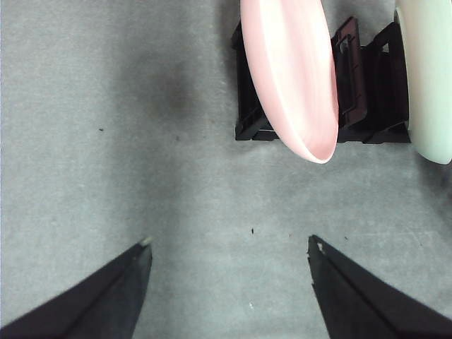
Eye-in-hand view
The lateral and vertical move bringing the gripper in line with the green plate seen at 427,70 is 16.2 cm to the right and 5.4 cm up.
Along where the gripper points, the separation between its tips and the pink plate seen at 293,78 is 22.1 cm.
For the fingertips to be even with the green plate seen at 427,70, the arm must advance 17.4 cm.
To grasp the pink plate seen at 293,78, the jaws have to slide right.
The TCP, moving up or down in the tool frame to center on the pink plate seen at 293,78, needs to go 4.4 cm up.
